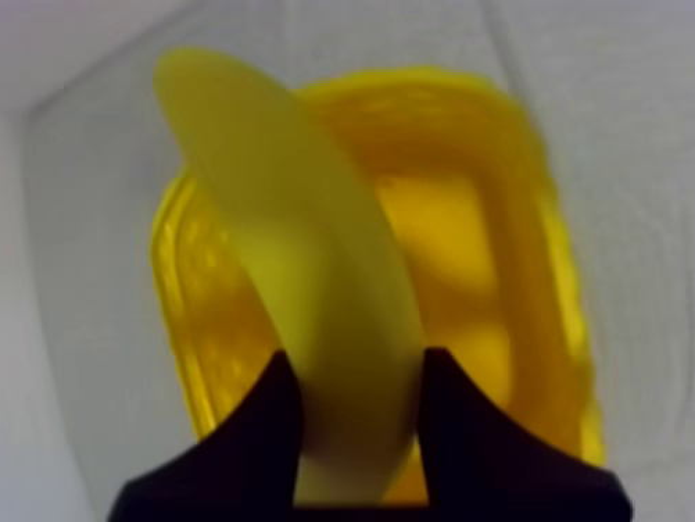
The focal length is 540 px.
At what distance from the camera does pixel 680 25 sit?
0.830 feet

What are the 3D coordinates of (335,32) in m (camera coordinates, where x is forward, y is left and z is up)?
(0.343, 0.009, 0.156)

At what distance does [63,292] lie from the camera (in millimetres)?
448

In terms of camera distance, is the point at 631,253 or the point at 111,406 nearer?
the point at 631,253

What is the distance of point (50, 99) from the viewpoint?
1.456ft

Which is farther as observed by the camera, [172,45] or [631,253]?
[172,45]

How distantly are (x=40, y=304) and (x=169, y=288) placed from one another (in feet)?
0.943

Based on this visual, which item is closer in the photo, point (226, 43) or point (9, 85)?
point (226, 43)

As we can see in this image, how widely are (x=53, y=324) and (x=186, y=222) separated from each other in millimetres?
283

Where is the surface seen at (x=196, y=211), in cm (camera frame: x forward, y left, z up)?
(27.3, 7.9, 2.6)

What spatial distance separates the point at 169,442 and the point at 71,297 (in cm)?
16.1

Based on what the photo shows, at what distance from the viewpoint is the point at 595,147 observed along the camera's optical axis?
28.1 centimetres

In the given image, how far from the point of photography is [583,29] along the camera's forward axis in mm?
277

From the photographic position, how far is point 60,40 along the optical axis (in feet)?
1.269

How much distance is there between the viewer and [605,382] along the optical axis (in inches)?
11.18

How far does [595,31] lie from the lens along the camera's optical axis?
0.274m

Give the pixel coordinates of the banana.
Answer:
(287, 278)

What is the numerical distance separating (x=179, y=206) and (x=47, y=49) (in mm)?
271
